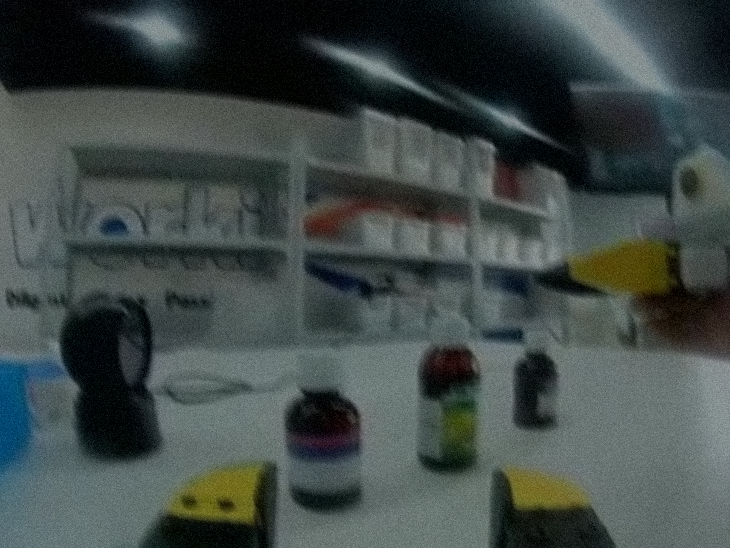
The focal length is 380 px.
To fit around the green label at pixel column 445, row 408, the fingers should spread 4.4 cm.
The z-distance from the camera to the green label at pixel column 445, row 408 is 27.3 cm.
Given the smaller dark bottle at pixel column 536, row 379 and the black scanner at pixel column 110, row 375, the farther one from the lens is the smaller dark bottle.
